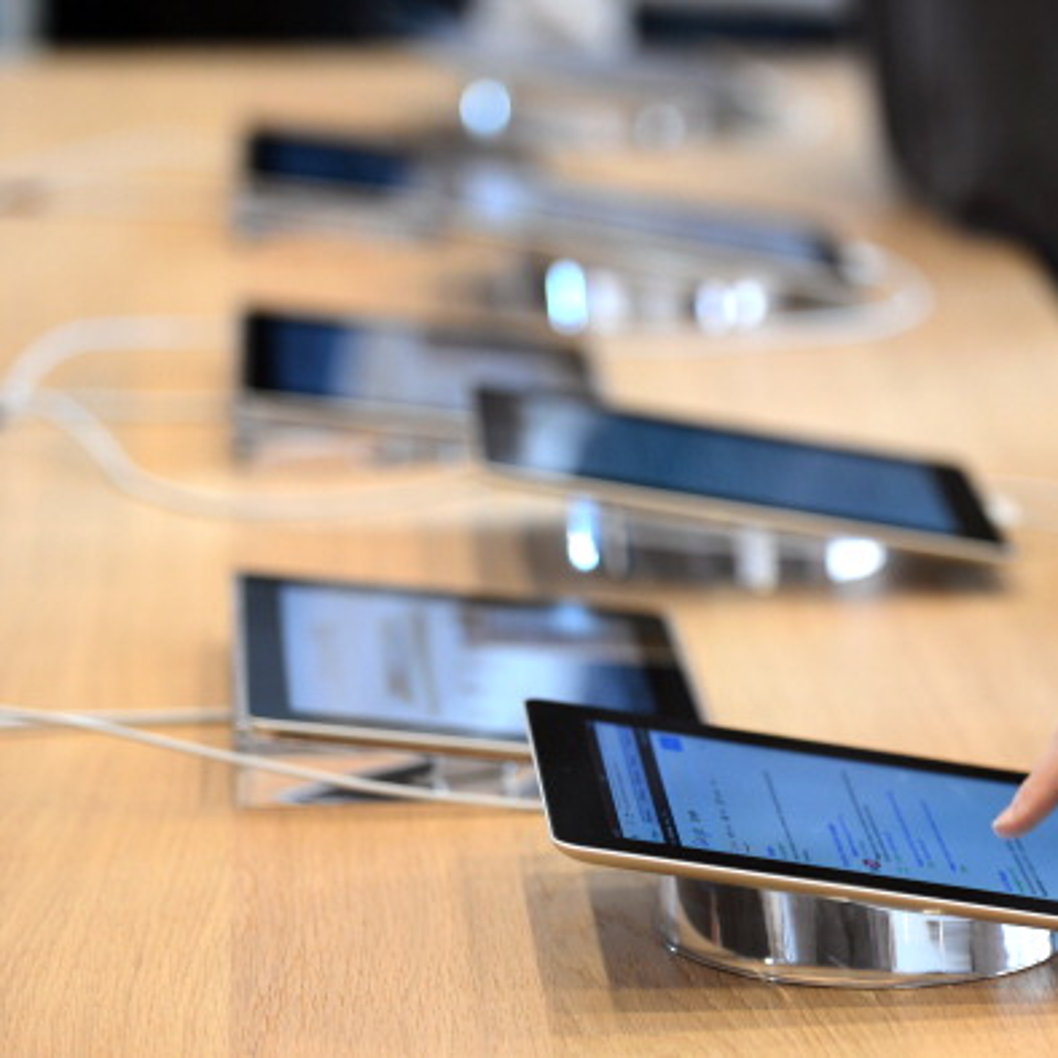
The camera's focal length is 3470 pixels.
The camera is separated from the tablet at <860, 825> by 1.2 metres.
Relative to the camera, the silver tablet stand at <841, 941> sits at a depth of 1.1 metres.
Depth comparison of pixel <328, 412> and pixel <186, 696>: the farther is pixel <328, 412>.
